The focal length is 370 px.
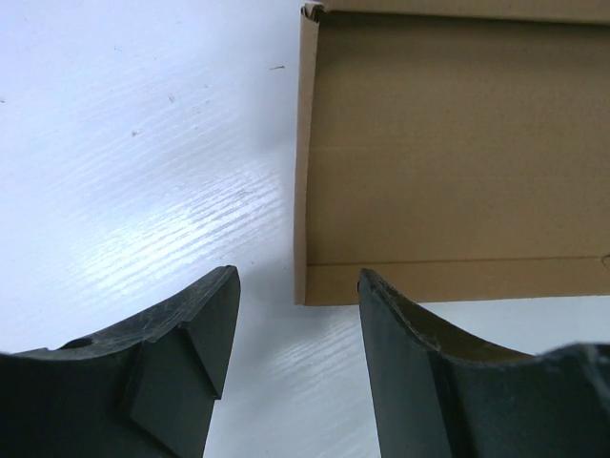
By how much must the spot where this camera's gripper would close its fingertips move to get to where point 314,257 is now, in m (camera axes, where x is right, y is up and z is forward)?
(0.007, 0.002, 0.064)

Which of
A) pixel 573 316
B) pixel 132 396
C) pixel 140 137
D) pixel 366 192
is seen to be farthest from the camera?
pixel 573 316

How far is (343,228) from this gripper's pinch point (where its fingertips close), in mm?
61

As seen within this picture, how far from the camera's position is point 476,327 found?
0.755ft

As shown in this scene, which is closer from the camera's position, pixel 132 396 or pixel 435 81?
pixel 132 396

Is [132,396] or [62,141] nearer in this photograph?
[132,396]

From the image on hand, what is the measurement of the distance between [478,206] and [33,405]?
20.0 cm

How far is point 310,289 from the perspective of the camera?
21.0 centimetres

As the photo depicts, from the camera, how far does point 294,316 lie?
21.6 centimetres

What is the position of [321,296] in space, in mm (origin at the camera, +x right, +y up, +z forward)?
(7, -36, 210)

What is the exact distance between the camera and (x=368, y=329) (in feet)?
0.412

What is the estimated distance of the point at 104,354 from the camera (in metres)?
0.063

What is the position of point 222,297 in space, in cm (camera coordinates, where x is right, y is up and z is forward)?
(-3.0, -2.3, 13.1)

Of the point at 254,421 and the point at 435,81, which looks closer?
the point at 435,81

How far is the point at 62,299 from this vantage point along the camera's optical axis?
7.89 inches

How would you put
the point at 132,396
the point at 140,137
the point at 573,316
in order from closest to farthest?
the point at 132,396 → the point at 140,137 → the point at 573,316

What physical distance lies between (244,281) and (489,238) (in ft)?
0.468

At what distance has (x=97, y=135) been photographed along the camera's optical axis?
0.206m

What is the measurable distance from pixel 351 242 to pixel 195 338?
12.4 cm

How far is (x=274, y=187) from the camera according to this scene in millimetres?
217

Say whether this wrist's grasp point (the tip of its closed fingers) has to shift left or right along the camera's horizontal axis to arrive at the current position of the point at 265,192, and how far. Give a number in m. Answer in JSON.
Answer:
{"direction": "left", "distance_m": 0.021}

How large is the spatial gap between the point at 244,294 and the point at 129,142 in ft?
0.352

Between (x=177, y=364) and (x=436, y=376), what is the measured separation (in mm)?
58

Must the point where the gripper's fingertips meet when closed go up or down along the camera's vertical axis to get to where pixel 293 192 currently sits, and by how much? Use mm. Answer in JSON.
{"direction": "up", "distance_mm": 40}

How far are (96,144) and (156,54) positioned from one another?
0.062 metres

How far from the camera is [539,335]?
0.236 m

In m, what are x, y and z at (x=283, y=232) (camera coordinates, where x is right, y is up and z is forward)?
(-0.015, 0.000, 0.217)
